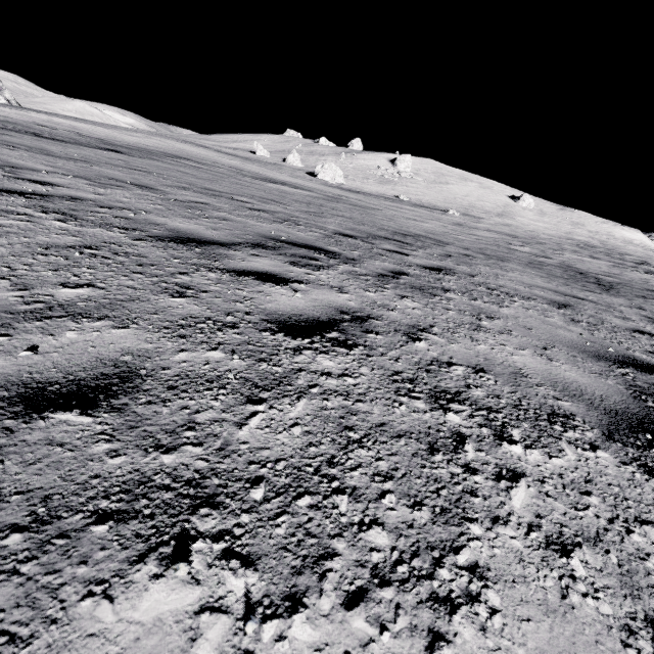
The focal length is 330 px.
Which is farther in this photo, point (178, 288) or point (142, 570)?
point (178, 288)

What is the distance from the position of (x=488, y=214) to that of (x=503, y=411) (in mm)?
56282

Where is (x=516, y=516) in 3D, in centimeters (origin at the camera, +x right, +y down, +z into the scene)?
(69, 69, 120)

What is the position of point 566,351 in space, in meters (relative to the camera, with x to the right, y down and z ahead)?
(2.34, 0.23, 3.19)

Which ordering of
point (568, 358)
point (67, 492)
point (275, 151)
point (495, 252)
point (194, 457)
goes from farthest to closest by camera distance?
point (275, 151), point (495, 252), point (568, 358), point (194, 457), point (67, 492)

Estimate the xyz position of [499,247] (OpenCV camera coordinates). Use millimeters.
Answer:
(8199, -3771, 15570)

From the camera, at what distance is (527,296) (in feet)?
17.9

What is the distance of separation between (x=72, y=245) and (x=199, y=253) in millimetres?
1008

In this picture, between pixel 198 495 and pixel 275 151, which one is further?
pixel 275 151

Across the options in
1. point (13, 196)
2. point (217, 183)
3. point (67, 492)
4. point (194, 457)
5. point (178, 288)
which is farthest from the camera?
point (217, 183)

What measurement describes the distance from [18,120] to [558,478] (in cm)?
2383

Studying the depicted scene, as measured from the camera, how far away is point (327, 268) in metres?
3.96

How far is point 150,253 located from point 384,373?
234cm

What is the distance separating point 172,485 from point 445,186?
224 ft

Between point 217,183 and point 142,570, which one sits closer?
point 142,570

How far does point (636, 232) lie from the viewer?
6500 cm

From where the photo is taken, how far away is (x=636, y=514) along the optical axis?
1.35m

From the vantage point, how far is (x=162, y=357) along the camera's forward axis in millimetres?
1580

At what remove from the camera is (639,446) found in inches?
73.4

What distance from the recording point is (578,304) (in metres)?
6.07

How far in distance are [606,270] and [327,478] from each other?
75.7 feet

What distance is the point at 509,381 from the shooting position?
7.38 ft

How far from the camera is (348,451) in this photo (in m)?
1.30
